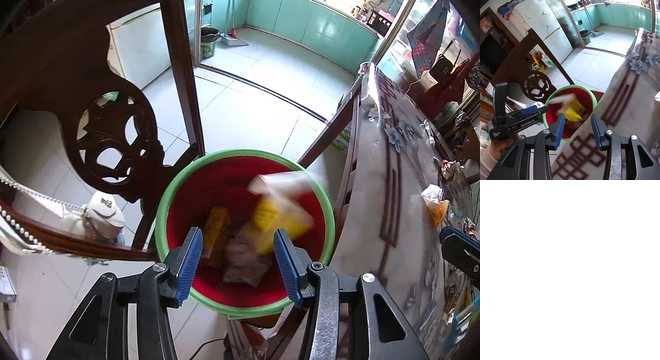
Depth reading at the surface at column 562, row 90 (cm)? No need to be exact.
41

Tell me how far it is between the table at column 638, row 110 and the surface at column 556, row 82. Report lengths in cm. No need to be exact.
136

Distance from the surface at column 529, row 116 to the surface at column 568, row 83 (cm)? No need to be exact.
116

